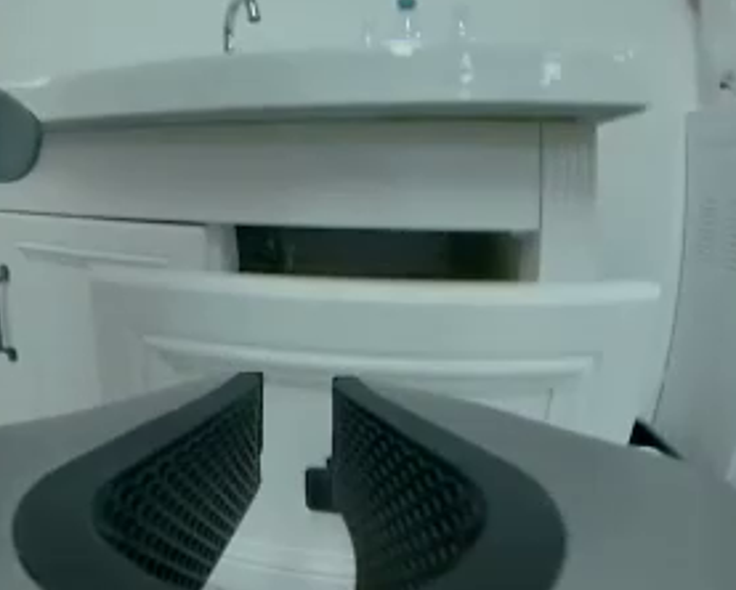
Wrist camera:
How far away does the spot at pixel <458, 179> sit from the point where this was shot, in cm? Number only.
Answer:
32.7
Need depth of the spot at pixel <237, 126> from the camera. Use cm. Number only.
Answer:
32.0
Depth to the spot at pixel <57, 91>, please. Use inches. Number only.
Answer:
10.6
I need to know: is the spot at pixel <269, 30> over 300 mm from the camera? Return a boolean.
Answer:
True
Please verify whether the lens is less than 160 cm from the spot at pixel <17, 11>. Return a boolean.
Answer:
True
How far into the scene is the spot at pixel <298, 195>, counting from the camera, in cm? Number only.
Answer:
33.8
